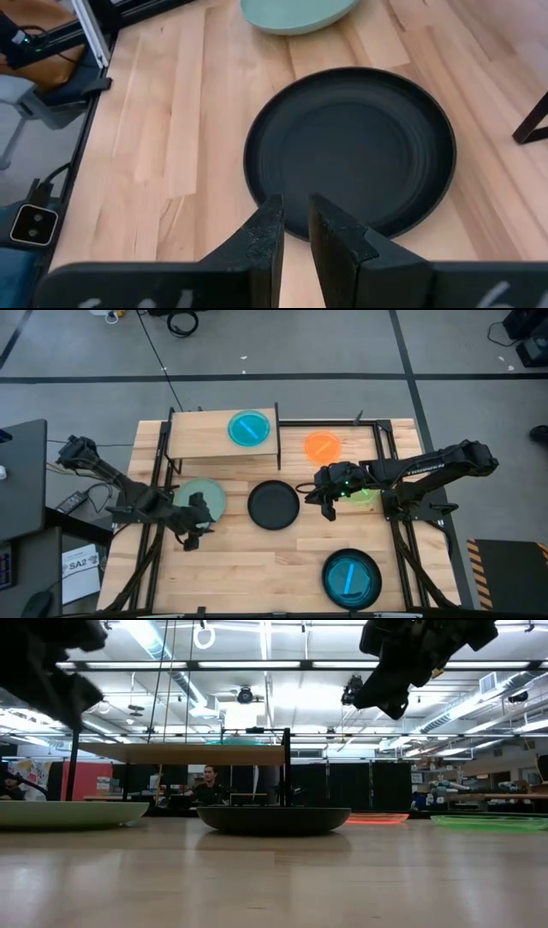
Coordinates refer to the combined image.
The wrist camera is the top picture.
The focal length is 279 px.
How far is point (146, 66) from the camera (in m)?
0.477
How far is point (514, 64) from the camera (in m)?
0.283
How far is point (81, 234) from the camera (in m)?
0.341
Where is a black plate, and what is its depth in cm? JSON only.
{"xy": [351, 146], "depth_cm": 28.5}
